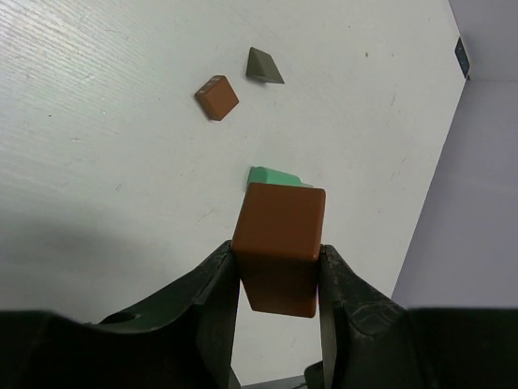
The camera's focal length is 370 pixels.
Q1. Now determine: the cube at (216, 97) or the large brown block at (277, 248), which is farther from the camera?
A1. The cube.

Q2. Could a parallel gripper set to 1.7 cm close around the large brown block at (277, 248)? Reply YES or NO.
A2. NO.

